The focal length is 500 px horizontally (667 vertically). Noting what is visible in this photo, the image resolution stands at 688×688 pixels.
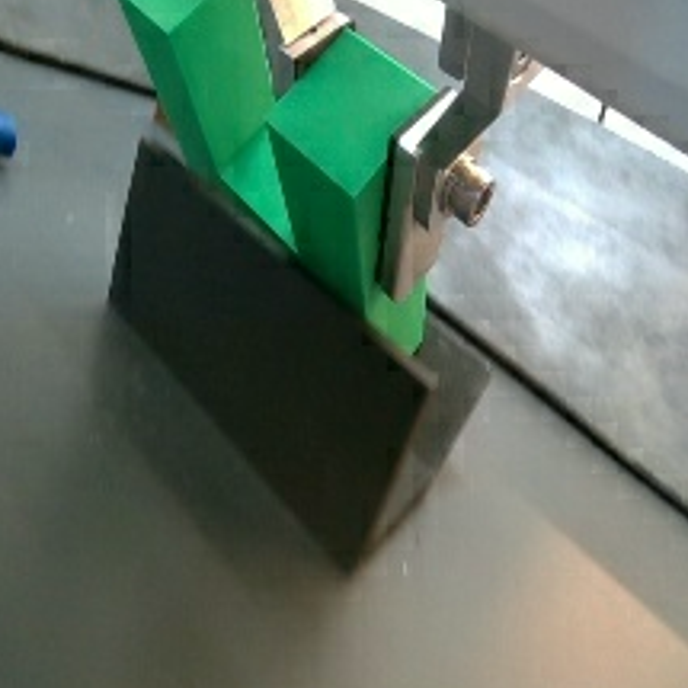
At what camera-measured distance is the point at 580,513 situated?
0.776 ft

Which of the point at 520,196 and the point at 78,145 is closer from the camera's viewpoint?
the point at 78,145

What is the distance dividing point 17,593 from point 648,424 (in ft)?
1.094

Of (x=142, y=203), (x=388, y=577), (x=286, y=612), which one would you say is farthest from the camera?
(x=142, y=203)

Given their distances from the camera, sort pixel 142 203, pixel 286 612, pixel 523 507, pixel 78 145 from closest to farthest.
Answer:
1. pixel 286 612
2. pixel 142 203
3. pixel 523 507
4. pixel 78 145

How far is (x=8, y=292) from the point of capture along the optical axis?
0.525ft

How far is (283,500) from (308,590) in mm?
25

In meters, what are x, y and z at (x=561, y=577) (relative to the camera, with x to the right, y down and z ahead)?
(0.081, 0.065, 0.189)

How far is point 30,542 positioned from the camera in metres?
0.104

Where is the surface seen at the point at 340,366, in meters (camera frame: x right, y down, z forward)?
(-0.001, 0.004, 0.135)

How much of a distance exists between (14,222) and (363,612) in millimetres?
174

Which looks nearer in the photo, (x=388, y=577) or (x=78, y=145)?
(x=388, y=577)

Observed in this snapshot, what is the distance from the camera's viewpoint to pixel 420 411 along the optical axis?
12.6cm

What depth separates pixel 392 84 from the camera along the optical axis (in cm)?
11.9

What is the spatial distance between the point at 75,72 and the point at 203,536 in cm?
39.9

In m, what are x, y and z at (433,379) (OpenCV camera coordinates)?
(0.022, 0.007, 0.126)

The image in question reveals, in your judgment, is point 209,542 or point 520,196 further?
point 520,196

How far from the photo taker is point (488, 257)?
0.373 meters

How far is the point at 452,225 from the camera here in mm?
388

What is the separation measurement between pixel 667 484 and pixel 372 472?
0.251 m

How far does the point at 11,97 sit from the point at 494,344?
0.333 metres

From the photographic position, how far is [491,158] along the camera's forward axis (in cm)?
40.8

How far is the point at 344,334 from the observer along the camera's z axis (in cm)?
13.3
